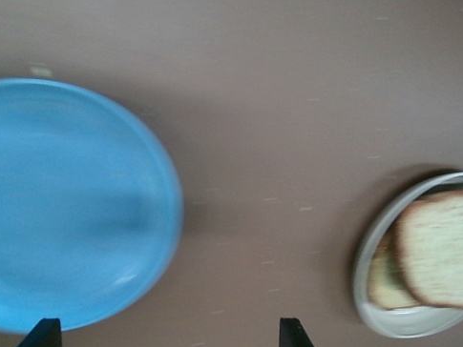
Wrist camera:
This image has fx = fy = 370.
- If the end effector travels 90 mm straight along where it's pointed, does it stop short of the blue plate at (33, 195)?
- yes
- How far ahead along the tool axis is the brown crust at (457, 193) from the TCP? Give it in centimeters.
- 20.7 cm
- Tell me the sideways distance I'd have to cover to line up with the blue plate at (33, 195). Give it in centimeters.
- left by 11.3 cm
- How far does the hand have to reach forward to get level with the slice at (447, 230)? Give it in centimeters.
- 20.2 cm
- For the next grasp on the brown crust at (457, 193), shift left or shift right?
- right
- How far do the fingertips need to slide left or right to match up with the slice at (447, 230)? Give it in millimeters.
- right by 261 mm
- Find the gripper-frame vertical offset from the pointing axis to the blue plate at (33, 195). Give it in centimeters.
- up by 4.5 cm
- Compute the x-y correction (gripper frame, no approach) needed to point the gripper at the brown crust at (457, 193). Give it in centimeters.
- right by 27.3 cm and up by 3.7 cm
